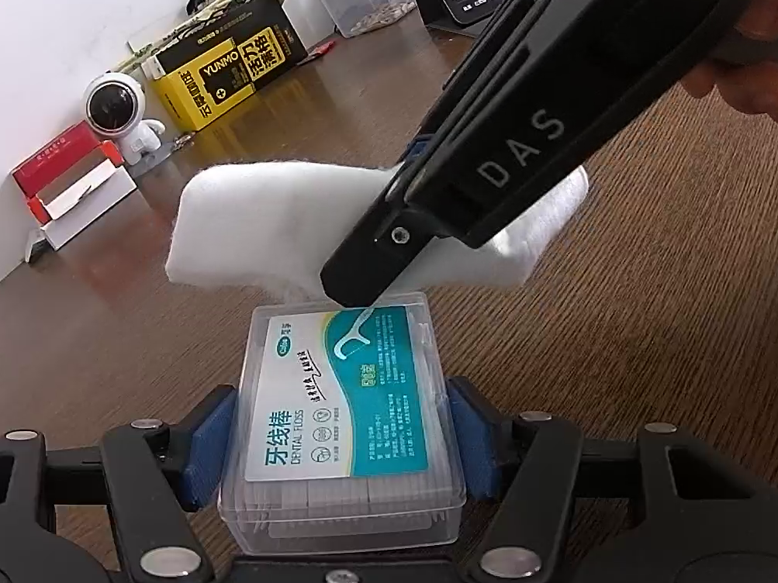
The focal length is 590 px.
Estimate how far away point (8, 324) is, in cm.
49.0
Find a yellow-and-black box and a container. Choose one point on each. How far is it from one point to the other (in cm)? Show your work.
Yellow-and-black box: at (240, 49), depth ≈ 76.2 cm
Container: at (343, 448), depth ≈ 12.4 cm
Difference in the image plane ≈ 35.5 cm
Depth difference = 76.2 - 12.4 = 63.8 cm
Total distance = √(difference in the image plane² + depth difference²) = √(35.5² + 63.8²) = 73.0 cm
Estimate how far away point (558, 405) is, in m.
0.158
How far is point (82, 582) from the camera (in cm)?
5.5
